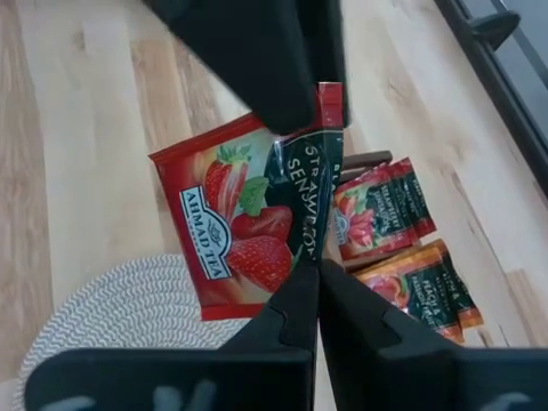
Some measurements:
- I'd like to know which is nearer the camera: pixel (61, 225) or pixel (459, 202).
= pixel (61, 225)
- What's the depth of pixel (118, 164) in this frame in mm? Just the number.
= 335
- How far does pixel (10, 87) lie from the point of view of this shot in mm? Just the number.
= 348
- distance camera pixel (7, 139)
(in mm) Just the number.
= 328
